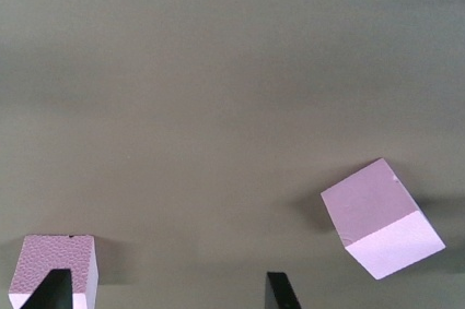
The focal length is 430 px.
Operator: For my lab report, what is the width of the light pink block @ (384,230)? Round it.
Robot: 6 centimeters, roughly.
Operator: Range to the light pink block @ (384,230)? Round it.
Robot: Around 31 centimeters.
